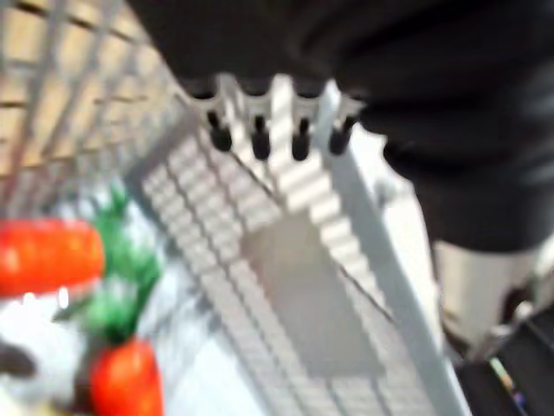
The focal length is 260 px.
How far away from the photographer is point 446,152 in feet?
0.178

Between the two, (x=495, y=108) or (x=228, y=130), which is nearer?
(x=495, y=108)

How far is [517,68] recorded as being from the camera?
0.125 ft

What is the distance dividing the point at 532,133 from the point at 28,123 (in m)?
0.220

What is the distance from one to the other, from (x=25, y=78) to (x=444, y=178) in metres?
0.228

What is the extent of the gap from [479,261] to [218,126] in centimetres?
11.1

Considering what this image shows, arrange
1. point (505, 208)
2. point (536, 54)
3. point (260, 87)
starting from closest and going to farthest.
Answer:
1. point (536, 54)
2. point (505, 208)
3. point (260, 87)

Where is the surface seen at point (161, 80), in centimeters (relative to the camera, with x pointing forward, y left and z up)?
(21.5, 10.1, 11.2)

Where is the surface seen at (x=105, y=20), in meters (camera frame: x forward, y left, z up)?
(0.123, 0.085, 0.093)

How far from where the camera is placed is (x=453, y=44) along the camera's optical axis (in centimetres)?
3.7

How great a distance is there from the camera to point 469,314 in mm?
137

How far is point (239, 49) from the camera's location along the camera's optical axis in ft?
0.208

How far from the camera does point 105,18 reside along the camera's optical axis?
12.3cm

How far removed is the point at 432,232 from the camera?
82 millimetres

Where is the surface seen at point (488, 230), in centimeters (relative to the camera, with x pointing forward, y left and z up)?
(6.8, -5.3, -0.4)

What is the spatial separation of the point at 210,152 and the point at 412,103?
213 millimetres

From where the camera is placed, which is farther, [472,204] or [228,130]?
[228,130]

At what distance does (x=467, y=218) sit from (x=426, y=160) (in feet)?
0.067

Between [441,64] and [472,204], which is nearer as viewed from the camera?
[441,64]

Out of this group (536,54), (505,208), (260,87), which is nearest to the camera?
(536,54)

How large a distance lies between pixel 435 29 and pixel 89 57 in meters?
0.171

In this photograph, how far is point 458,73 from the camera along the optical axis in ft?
0.134

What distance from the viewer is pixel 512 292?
0.387 ft
